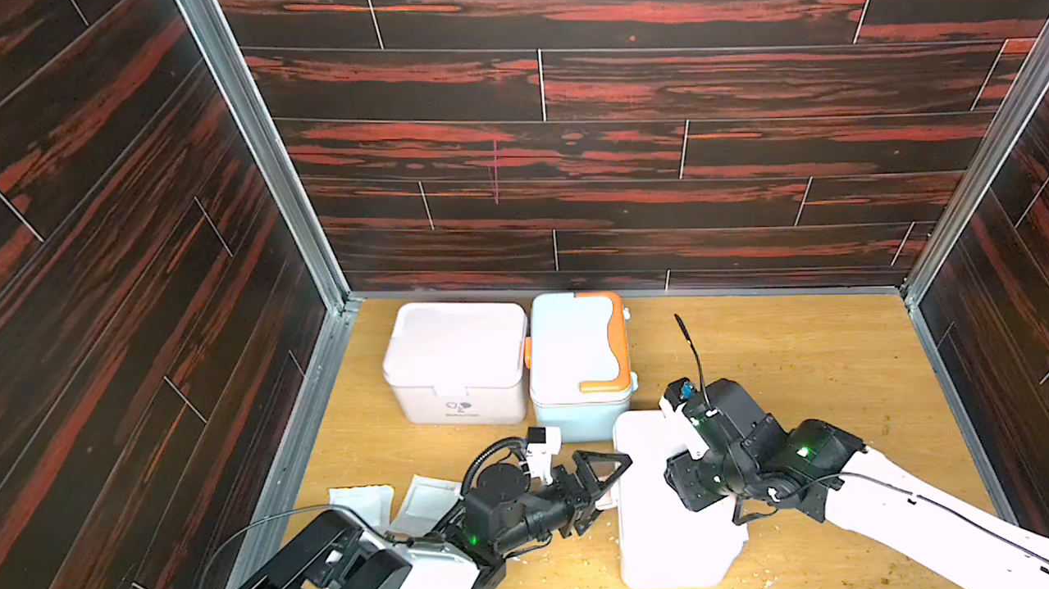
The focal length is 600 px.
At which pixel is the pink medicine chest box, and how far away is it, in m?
(446, 364), 0.931 m
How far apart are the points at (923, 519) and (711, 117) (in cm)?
68.8
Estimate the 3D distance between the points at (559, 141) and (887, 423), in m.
0.730
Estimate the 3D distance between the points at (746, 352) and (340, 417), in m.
0.744
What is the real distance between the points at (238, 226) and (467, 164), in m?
0.367
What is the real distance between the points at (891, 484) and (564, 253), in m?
0.799
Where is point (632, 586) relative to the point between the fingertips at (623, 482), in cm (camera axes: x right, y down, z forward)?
1.4, 15.4, 2.5
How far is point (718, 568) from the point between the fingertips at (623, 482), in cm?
17.1
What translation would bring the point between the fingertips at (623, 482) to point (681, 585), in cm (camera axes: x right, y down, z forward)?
8.4, 15.4, 2.9
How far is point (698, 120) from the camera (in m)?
0.948
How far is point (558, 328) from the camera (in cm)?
97.1
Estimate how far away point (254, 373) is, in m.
0.977
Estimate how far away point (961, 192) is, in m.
1.049
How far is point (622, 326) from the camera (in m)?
0.978
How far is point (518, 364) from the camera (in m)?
0.935
